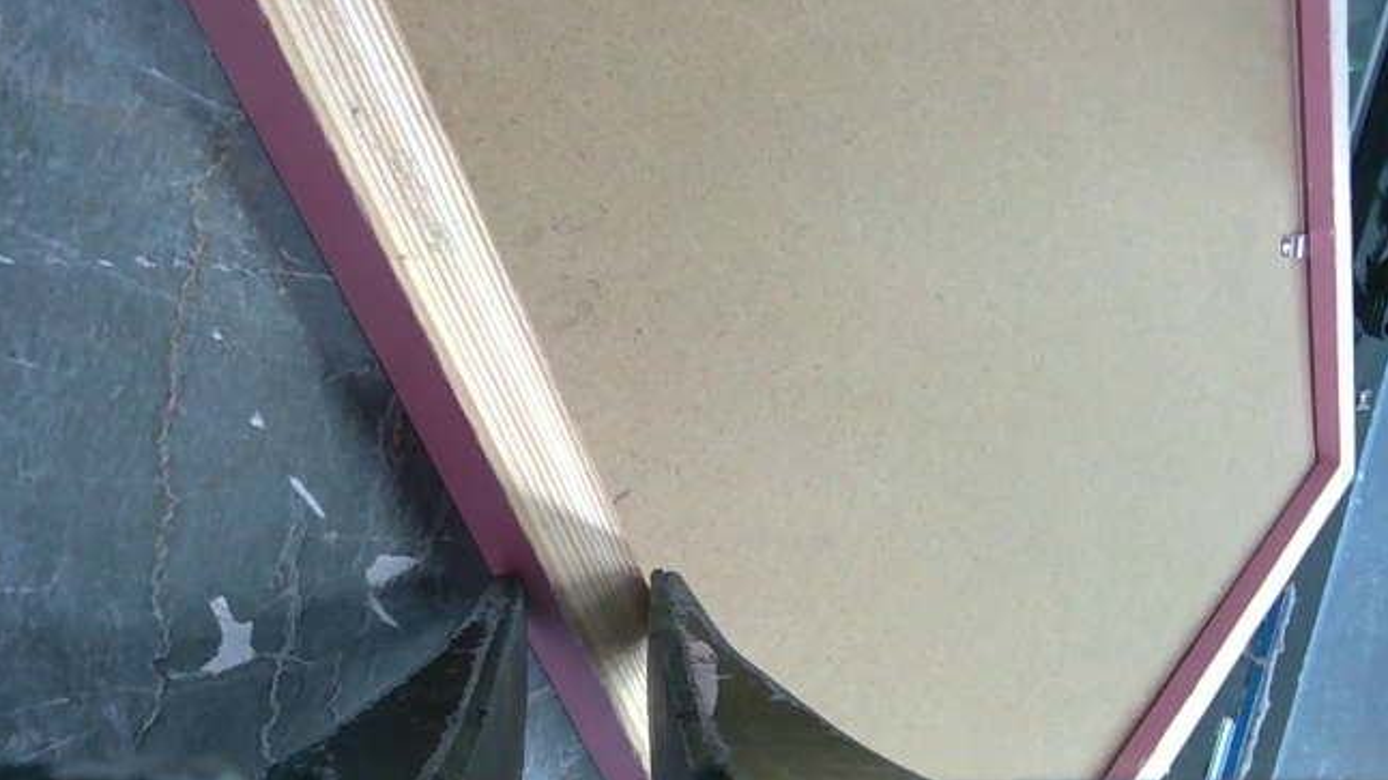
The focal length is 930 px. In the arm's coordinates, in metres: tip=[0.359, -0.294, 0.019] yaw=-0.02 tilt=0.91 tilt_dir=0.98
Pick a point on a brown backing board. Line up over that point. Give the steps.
Brown backing board: pixel (875, 211)
Where the gripper would land: (584, 594)
Gap right in the image ≈ 0.079 m
Gap up in the image ≈ 0.067 m
Image right, in the arm's axes = (cos(yaw), sin(yaw)) = (cos(-0.02), sin(-0.02)) = (1.000, -0.020)
Image up, in the arm's axes = (-sin(yaw), cos(yaw)) = (0.020, 1.000)
Move = gap right × image right + gap up × image up = 0.079 × (1.000, -0.020) + 0.067 × (0.020, 1.000) = (0.080, 0.065) m
Goal = tip + move = (0.359, -0.294) + (0.080, 0.065) = (0.439, -0.229) m
Length of the move = √(0.080² + 0.065²) = 0.103 m
Lined up before moving (within 0.02 m)? 0.103 ≥ 0.02, so no
